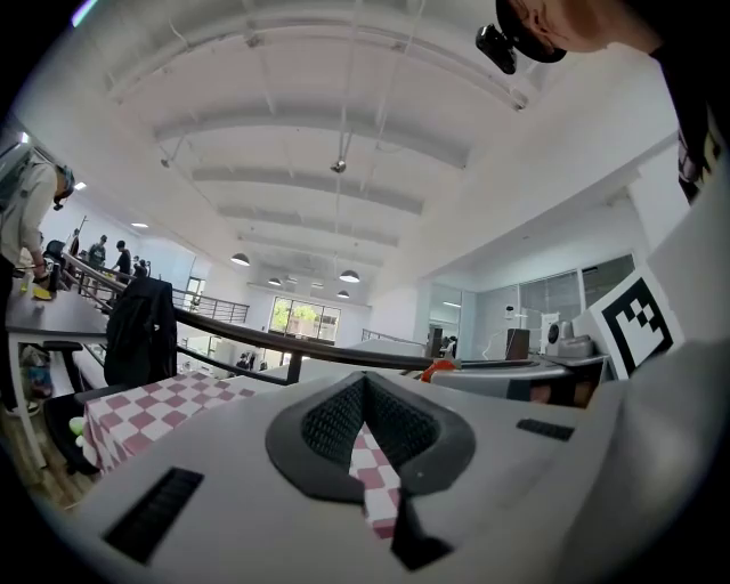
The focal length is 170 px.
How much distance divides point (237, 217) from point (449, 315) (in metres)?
5.893

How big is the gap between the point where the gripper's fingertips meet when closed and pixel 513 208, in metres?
2.026

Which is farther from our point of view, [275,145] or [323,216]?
[323,216]

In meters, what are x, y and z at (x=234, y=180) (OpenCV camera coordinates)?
(-2.682, -2.280, 2.697)

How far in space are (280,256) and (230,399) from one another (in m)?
5.774

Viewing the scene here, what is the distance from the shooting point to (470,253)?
6.406 feet

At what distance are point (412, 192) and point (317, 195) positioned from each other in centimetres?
190.0

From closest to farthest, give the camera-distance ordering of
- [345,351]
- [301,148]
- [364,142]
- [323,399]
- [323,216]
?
[323,399], [345,351], [364,142], [301,148], [323,216]

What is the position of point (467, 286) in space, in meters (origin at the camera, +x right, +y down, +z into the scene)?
(2.308, -0.083, 3.514)

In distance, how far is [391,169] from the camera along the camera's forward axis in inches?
97.24

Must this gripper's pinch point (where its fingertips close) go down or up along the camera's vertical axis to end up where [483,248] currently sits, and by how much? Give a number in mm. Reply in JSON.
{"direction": "up", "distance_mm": 557}

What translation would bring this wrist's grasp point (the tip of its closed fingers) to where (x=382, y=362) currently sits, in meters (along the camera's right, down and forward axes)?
(0.085, 0.305, 0.708)

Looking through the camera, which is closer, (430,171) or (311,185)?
(430,171)

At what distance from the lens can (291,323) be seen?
215.89 inches

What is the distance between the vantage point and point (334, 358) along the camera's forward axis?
31.15 inches

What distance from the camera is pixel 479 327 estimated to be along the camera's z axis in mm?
3496

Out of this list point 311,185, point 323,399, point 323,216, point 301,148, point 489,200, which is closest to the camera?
point 323,399

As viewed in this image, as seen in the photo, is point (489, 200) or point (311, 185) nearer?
point (489, 200)

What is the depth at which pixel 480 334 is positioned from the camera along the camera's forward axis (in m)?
3.425

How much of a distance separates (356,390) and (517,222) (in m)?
1.959

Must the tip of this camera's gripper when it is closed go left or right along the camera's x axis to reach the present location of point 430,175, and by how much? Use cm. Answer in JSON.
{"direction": "right", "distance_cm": 107.8}

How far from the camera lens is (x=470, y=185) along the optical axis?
1.916 metres

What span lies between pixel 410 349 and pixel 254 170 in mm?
4392

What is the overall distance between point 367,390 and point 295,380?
32.76 inches

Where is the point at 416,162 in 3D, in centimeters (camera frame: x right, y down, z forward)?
(80.8, -196.0, 220.9)

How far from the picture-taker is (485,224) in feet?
5.422

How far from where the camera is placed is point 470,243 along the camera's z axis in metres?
1.896
